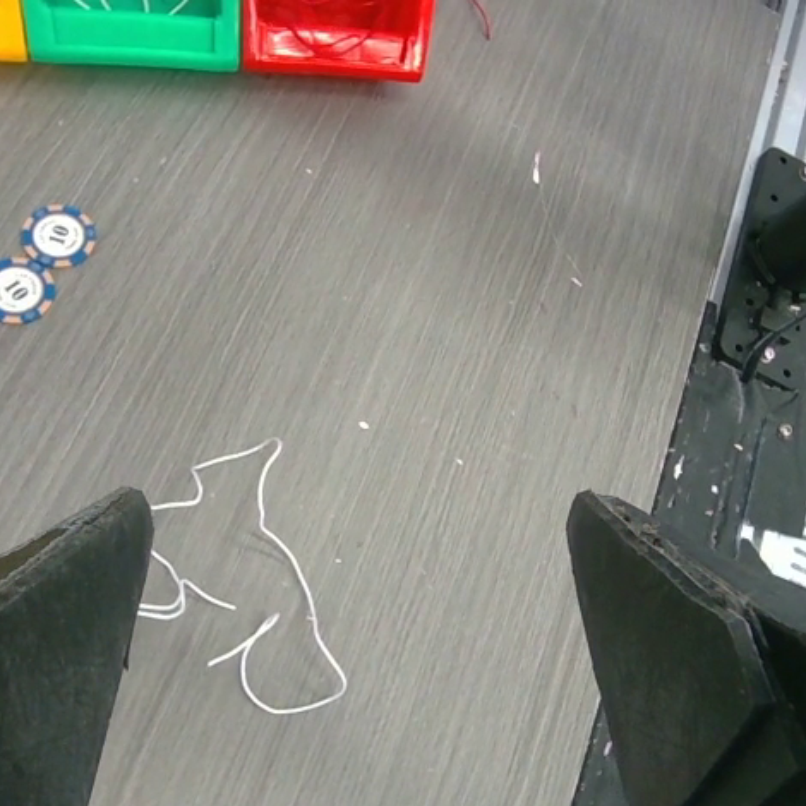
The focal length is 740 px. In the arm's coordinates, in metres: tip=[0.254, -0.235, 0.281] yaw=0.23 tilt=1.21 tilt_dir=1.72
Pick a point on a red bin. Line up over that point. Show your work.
Red bin: pixel (340, 38)
Where the gripper would land: (267, 606)
Offset right in the image ≈ 0.026 m
Offset up in the image ≈ 0.346 m
Image right, in the arm's axes = (cos(yaw), sin(yaw)) = (cos(0.23), sin(0.23)) = (0.974, 0.228)
Image up, in the arm's axes = (-sin(yaw), cos(yaw)) = (-0.228, 0.974)
Move = offset right * image right + offset up * image up = 0.026 * (0.974, 0.228) + 0.346 * (-0.228, 0.974) = (-0.054, 0.343) m
Goal = tip + move = (0.254, -0.235) + (-0.054, 0.343) = (0.200, 0.108) m
Length of the move = sqrt((-0.054)^2 + 0.343^2) = 0.347 m
Lined up before the move (within 0.02 m)? 0.347 >= 0.02, so no
